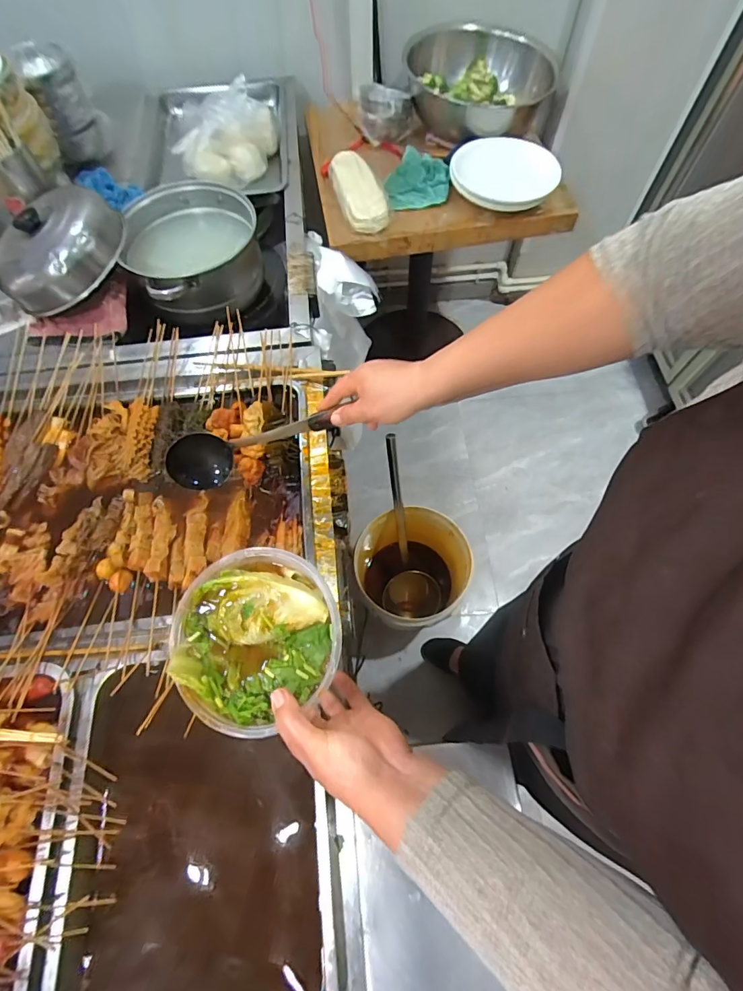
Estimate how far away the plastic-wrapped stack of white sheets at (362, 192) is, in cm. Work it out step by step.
Endpoints: (343, 151), (375, 234)
True span ≈ 21.8 cm
Span in pixels = √((375 − 343)² + (234 − 151)²) = 89 px
Focal length ≈ 440 px
Distance from the camera = focal length × true span ÷ span in pixels = 440 × 21.8 ÷ 89 = 107.8 cm
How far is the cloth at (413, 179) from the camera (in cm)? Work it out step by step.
Endpoints: (384, 183), (450, 183)
True span ≈ 16.5 cm
Span in pixels = 450 − 384 = 66 px
Distance from the camera = focal length × true span ÷ span in pixels = 440 × 16.5 ÷ 66 = 110.0 cm
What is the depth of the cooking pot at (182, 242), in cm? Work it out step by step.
Endpoints: (118, 257), (263, 258)
True span ≈ 29.1 cm
Span in pixels = √((263 − 118)² + (258 − 257)²) = 145 px
Distance from the camera = focal length × true span ÷ span in pixels = 440 × 29.1 ÷ 145 = 88.3 cm
